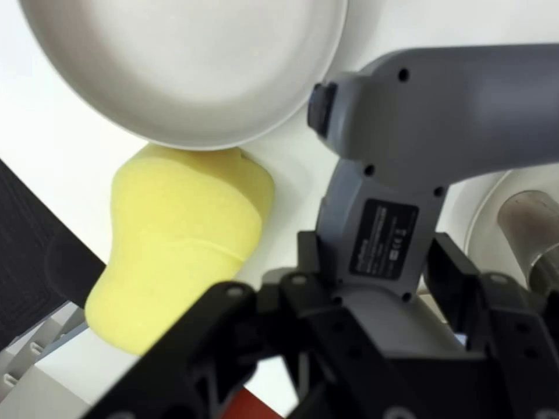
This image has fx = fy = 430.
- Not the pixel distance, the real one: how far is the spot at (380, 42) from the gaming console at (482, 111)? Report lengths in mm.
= 211
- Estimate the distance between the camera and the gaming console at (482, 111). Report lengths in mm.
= 132
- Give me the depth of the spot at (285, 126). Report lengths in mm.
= 365
